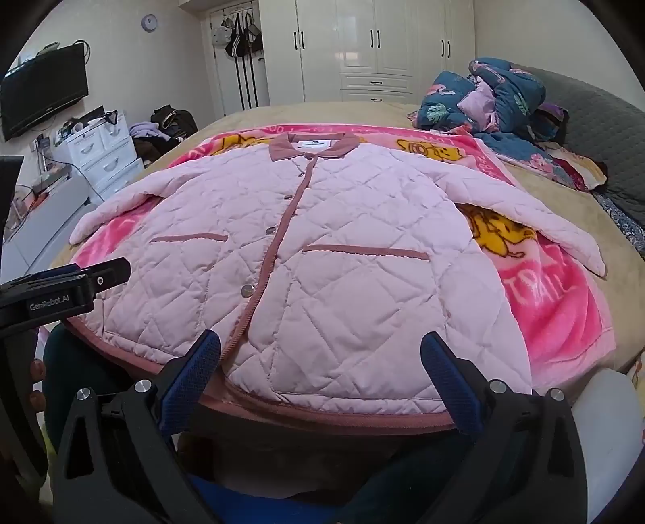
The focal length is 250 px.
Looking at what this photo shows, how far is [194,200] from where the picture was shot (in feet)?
1.36

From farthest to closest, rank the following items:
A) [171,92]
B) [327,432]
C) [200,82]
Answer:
[200,82], [171,92], [327,432]

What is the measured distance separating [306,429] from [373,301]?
0.13 m

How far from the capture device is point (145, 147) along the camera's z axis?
51.96 inches

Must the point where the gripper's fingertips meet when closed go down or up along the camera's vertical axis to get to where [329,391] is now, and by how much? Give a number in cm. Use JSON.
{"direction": "down", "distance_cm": 6.2}

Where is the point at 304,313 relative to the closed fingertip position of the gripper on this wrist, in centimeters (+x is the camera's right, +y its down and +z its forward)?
(-1.6, 0.7, 8.8)

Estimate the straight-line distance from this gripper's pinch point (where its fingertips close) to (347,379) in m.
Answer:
0.07

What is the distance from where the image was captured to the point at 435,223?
303 millimetres

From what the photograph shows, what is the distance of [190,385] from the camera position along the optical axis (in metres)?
0.08

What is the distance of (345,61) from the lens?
197.2cm

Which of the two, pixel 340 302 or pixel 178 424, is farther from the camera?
pixel 340 302

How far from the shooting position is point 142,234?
0.34 metres

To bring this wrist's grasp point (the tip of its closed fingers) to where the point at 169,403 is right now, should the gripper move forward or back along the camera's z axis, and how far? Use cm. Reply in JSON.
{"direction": "back", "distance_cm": 6.9}

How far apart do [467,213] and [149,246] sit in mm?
532

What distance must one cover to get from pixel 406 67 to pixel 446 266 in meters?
2.85

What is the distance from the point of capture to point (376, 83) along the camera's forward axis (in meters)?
2.12

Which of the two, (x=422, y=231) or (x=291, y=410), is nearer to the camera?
(x=291, y=410)

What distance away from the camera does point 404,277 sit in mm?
239

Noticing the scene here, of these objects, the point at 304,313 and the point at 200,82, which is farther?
the point at 200,82

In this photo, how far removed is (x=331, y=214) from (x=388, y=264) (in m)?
0.13

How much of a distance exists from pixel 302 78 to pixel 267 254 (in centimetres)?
275.4

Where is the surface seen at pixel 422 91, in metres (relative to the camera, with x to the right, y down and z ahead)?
(1.144, -1.955, 2.105)

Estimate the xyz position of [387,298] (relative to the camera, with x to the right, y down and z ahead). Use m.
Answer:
(0.061, 0.031, 0.222)

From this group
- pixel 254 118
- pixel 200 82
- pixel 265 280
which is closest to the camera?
pixel 265 280

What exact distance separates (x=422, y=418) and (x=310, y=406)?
0.297 ft

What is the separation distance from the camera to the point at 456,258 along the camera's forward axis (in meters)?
0.26

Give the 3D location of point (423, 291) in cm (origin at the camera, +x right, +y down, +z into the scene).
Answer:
(10.0, 2.6, 22.5)
